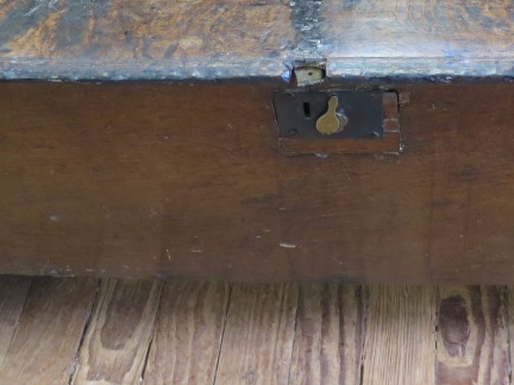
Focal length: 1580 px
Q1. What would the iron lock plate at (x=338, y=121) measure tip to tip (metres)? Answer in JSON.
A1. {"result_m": 0.12}

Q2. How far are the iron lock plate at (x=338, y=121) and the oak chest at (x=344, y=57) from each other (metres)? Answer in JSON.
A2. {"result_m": 0.08}

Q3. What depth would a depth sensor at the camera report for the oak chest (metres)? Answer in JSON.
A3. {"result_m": 1.49}

